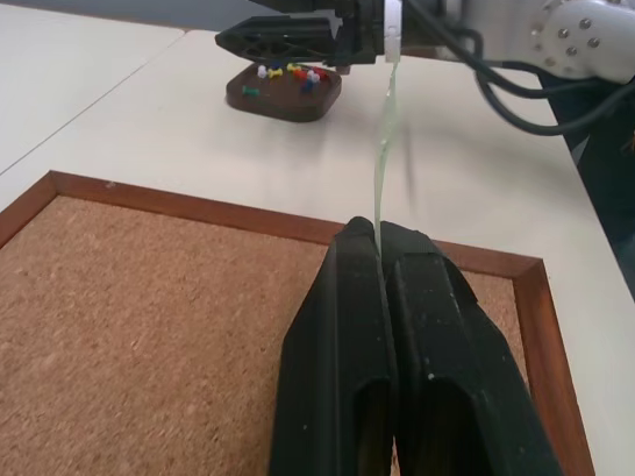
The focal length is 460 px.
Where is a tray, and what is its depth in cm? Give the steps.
Pixel: (285, 90)
Edge pixels: (229, 81), (336, 99)
Size in the image = sqrt((336 - 229)^2 + (99 - 81)^2) = 109 px
Actual size: about 9.6 cm
Depth = focal length * actual size / size in the image = 460 * 9.6 / 109 = 40.5 cm
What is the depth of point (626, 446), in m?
0.180
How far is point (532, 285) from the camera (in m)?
0.229
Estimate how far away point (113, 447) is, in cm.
15.9
